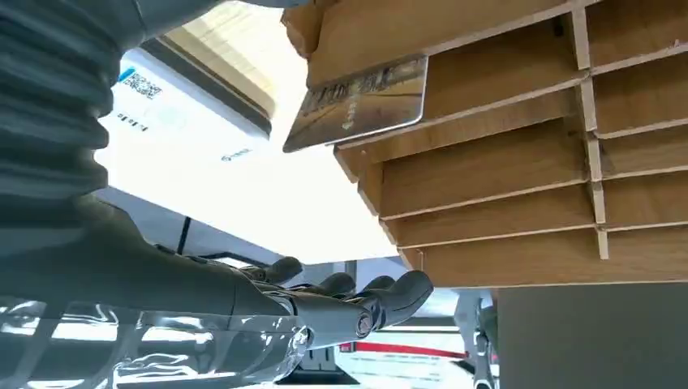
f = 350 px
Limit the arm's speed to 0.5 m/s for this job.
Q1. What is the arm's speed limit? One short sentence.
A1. The arm's speed limit is 0.5 m/s.

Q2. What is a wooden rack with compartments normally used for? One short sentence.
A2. It is used to store and sort small items in separate slots.

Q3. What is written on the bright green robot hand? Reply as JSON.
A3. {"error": "The robot hand is not bright green", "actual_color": "dark grey or black"}

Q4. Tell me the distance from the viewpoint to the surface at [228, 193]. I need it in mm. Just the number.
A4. 443

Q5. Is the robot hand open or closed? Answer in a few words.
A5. Open, with fingers extended.

